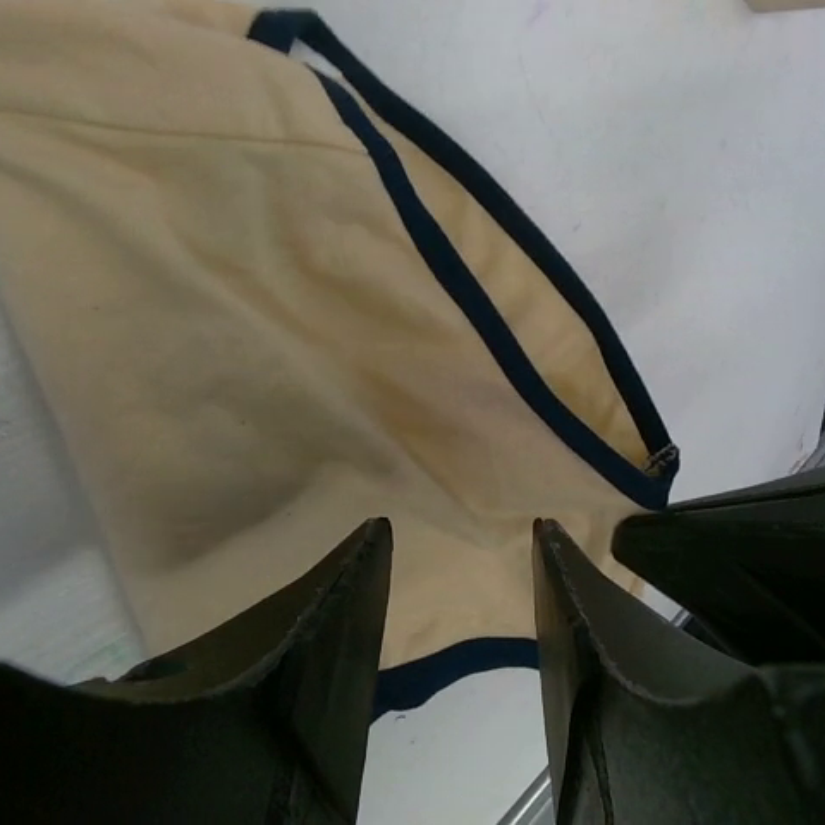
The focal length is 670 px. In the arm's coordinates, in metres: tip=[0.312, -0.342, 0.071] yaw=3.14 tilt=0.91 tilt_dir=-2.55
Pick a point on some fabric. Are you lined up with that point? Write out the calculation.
Fabric: pixel (296, 334)
Going straight down, the gripper lands at: (313, 452)
Error right in the image ≈ -0.002 m
Error up in the image ≈ 0.034 m
Image right, in the arm's axes = (cos(yaw), sin(yaw)) = (cos(3.14), sin(3.14)) = (-1.000, 0.002)
Image up, in the arm's axes = (-sin(yaw), cos(yaw)) = (-0.002, -1.000)
Move = error right · image right + error up · image up = -0.002 · (-1.000, 0.002) + 0.034 · (-0.002, -1.000) = (0.002, -0.034) m
Target = tip + move = (0.312, -0.342) + (0.002, -0.034) = (0.314, -0.376) m
Distance to move = √(0.002² + (-0.034)²) = 0.034 m
Lined up (within 0.02 m)? 0.034 ≥ 0.02, so no
